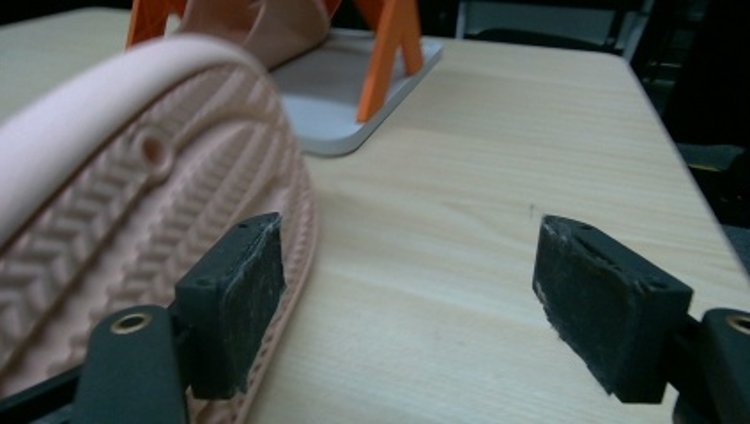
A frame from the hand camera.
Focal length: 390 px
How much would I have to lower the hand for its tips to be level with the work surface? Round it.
About 6 centimetres
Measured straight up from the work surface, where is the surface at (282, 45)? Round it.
About 3 centimetres
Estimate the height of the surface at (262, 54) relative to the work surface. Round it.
About 3 centimetres
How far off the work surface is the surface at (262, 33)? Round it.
About 4 centimetres
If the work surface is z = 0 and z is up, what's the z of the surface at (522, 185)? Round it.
About 0 centimetres
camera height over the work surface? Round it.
About 14 centimetres
